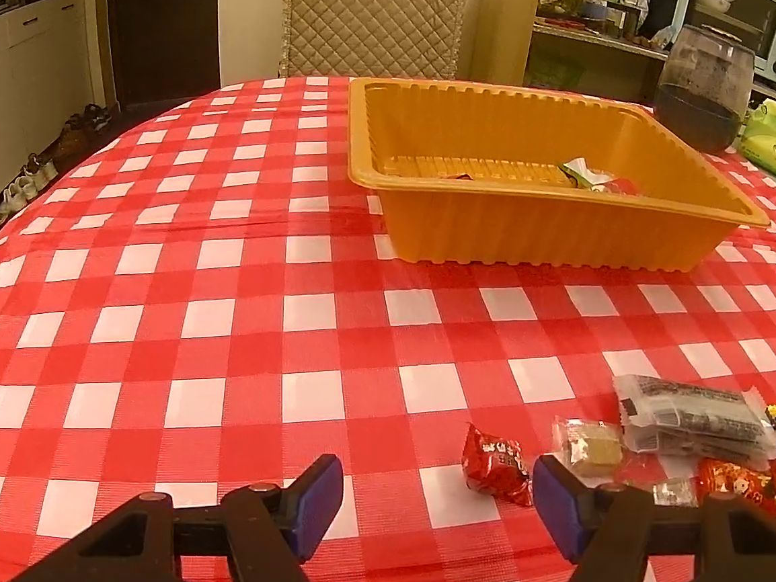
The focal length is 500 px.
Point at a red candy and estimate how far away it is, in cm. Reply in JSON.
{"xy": [496, 471], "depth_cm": 17.8}
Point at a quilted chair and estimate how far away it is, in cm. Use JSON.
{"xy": [374, 12], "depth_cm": 96.7}
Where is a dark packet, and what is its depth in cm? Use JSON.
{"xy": [695, 418], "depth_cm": 20.0}
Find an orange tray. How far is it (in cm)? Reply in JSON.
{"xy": [554, 233], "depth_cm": 28.0}
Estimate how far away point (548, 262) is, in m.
0.305
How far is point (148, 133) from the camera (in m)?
0.409
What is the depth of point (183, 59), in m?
2.331
